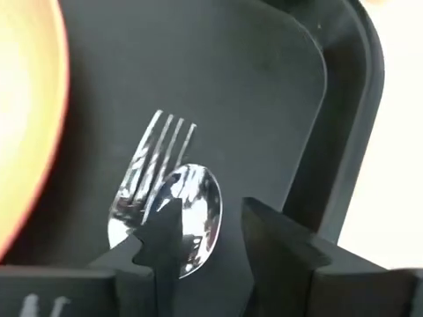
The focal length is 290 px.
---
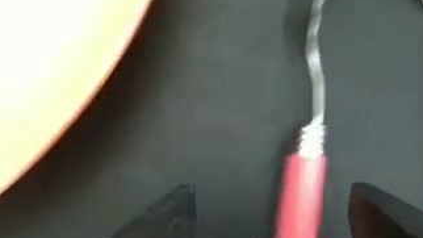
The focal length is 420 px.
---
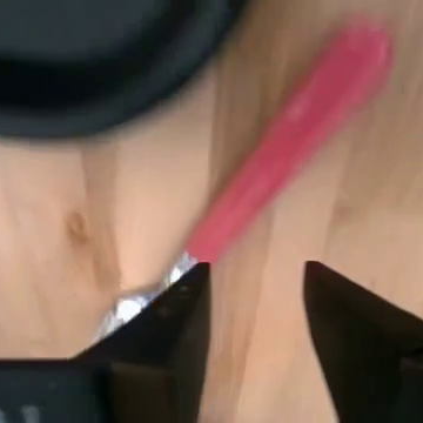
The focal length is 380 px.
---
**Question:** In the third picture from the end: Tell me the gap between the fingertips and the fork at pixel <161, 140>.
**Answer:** Around 54 mm

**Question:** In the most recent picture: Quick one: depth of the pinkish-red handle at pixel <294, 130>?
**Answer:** Around 119 mm

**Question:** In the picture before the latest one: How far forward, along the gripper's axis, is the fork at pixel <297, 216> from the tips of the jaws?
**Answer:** Around 16 mm

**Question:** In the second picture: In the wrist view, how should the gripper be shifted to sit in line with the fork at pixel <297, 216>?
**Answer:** 10 mm right / 16 mm down

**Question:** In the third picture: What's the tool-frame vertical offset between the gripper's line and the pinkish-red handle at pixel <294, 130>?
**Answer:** 40 mm up

